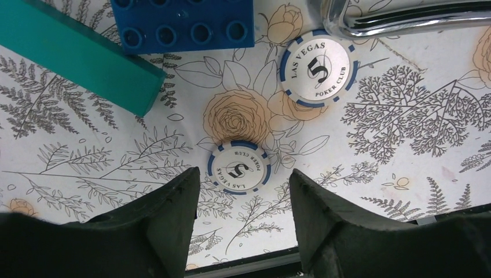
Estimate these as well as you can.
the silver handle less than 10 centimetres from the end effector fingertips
Nope

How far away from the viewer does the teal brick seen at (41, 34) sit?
~11.3 centimetres

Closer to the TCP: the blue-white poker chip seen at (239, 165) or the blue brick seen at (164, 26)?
The blue-white poker chip

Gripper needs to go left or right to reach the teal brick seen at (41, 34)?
Left

